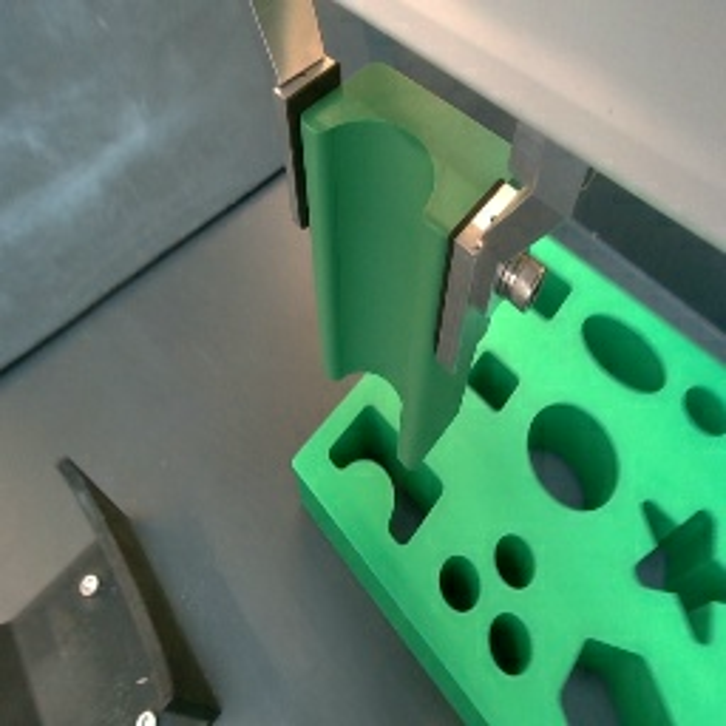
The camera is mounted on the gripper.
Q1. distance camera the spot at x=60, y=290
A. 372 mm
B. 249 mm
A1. A

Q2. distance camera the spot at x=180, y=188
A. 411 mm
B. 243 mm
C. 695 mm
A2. A

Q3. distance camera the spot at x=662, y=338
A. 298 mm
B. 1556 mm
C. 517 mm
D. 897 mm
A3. A

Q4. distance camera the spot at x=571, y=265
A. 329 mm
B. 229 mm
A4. A

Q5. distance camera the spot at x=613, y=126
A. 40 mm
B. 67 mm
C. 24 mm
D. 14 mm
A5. B

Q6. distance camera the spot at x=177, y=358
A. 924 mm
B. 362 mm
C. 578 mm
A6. B

